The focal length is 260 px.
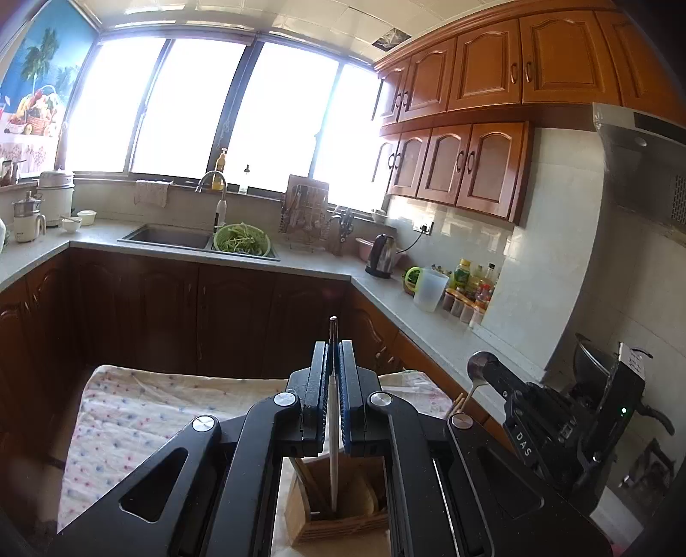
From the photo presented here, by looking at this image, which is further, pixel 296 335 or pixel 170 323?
pixel 296 335

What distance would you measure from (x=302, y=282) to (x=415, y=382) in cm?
74.9

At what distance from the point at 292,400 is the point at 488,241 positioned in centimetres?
136.4

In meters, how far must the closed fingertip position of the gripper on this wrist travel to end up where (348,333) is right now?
1.148

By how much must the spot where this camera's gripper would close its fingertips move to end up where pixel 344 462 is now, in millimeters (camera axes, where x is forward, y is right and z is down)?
(102, 15, 156)

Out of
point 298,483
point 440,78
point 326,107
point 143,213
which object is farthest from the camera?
point 326,107

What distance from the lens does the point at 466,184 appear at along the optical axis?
98.2cm

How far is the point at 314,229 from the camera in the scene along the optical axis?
1552 millimetres

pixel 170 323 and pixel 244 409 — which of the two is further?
pixel 170 323

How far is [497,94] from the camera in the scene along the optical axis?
668 millimetres

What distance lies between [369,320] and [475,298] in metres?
0.521

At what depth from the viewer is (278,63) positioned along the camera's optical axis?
139.8 centimetres

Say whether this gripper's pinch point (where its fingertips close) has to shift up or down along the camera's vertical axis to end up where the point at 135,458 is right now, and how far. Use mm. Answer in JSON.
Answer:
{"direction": "down", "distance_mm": 230}

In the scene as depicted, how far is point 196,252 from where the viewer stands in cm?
105.9

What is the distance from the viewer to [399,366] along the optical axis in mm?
879

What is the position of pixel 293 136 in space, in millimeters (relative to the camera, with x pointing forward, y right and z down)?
(1645, -259, -1010)

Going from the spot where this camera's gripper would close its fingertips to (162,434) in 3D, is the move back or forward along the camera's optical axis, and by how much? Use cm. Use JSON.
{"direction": "forward", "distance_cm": 18.1}

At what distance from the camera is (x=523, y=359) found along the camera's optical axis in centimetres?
71.7

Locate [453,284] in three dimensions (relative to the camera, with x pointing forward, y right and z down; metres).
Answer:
(1.236, 0.624, 0.014)

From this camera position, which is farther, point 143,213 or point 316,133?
point 316,133

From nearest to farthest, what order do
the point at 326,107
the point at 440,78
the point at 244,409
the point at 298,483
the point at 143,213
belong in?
the point at 298,483
the point at 244,409
the point at 440,78
the point at 143,213
the point at 326,107

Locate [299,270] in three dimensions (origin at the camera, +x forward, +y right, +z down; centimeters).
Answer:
(121.0, -14.3, -5.0)

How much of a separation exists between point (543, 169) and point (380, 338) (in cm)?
93.4

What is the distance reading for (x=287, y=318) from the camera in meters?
1.275

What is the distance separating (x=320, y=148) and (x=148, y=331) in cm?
160.2

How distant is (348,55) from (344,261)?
5.226ft

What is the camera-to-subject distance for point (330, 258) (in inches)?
60.16
